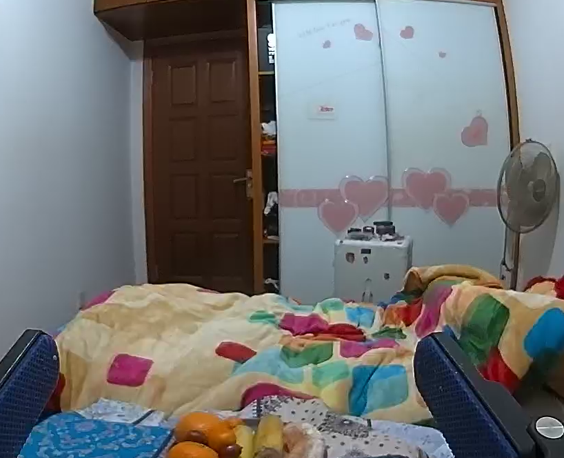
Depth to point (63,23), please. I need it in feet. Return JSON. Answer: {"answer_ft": 6.5}
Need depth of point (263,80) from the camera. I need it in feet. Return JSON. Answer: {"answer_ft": 7.8}
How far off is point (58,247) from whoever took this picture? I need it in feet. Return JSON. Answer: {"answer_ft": 6.7}
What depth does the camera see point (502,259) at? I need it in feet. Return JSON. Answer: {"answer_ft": 7.2}
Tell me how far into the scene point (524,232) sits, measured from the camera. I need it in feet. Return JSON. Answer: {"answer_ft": 6.0}
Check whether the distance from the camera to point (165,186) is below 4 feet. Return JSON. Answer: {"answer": false}
